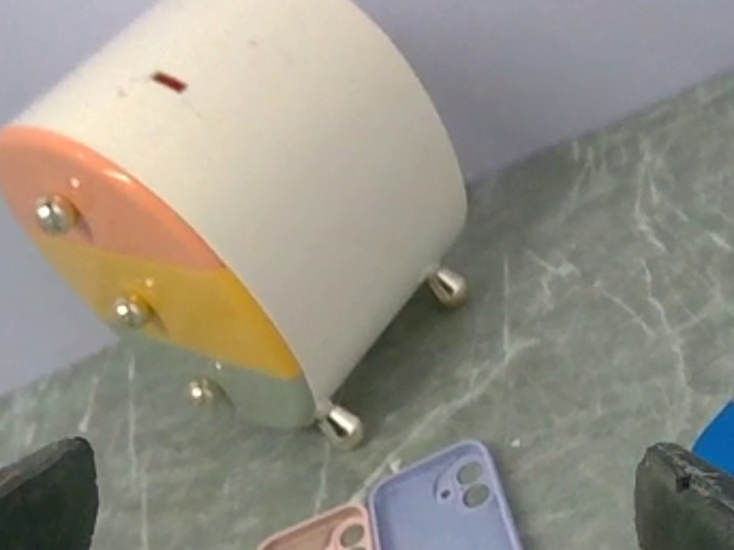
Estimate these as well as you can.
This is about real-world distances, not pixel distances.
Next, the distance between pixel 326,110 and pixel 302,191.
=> Pixel 326,110 and pixel 302,191 are 4.8 cm apart.
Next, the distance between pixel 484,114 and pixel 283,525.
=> Pixel 484,114 and pixel 283,525 are 34.0 cm apart.
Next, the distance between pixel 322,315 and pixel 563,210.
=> Pixel 322,315 and pixel 563,210 are 23.6 cm apart.
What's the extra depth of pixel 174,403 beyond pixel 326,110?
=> The additional distance from the camera to pixel 174,403, beyond pixel 326,110, is 20.4 cm.
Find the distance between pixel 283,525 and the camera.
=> The camera is separated from pixel 283,525 by 56.1 cm.
